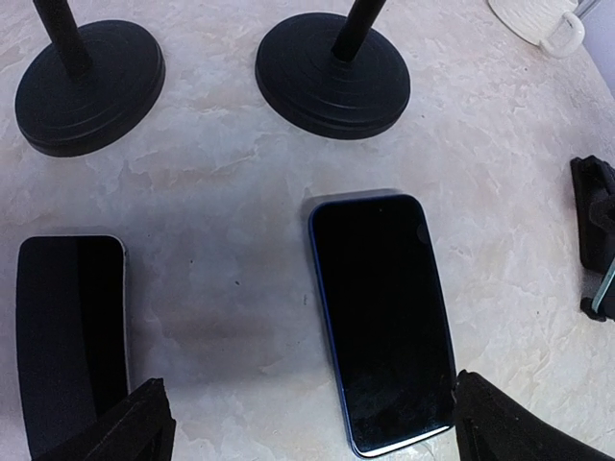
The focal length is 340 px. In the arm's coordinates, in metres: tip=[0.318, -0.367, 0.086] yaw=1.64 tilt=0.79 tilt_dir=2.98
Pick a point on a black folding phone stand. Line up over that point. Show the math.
Black folding phone stand: pixel (332, 76)
Going straight down, the gripper lands at: (278, 372)
Error right in the image ≈ 0.030 m
Error up in the image ≈ 0.176 m
Image right, in the arm's axes = (cos(yaw), sin(yaw)) = (cos(1.64), sin(1.64)) = (-0.069, 0.998)
Image up, in the arm's axes = (-sin(yaw), cos(yaw)) = (-0.998, -0.069)
Move = error right × image right + error up × image up = 0.030 × (-0.069, 0.998) + 0.176 × (-0.998, -0.069) = (-0.178, 0.018) m
Target = tip + move = (0.318, -0.367) + (-0.178, 0.018) = (0.140, -0.349) m
Distance to move = √((-0.178)² + 0.018²) = 0.179 m
Lined up to begin with (within 0.02 m)? 0.179 ≥ 0.02, so no
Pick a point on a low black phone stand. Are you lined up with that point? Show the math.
Low black phone stand: pixel (592, 173)
Going straight down, the gripper lands at: (278, 372)
Error right in the image ≈ 0.303 m
Error up in the image ≈ 0.144 m
Image right, in the arm's axes = (cos(yaw), sin(yaw)) = (cos(1.64), sin(1.64)) = (-0.069, 0.998)
Image up, in the arm's axes = (-sin(yaw), cos(yaw)) = (-0.998, -0.069)
Move = error right × image right + error up × image up = 0.303 × (-0.069, 0.998) + 0.144 × (-0.998, -0.069) = (-0.165, 0.292) m
Target = tip + move = (0.318, -0.367) + (-0.165, 0.292) = (0.153, -0.075) m
Distance to move = √((-0.165)² + 0.292²) = 0.335 m
Lined up (within 0.02 m)? 0.335 ≥ 0.02, so no
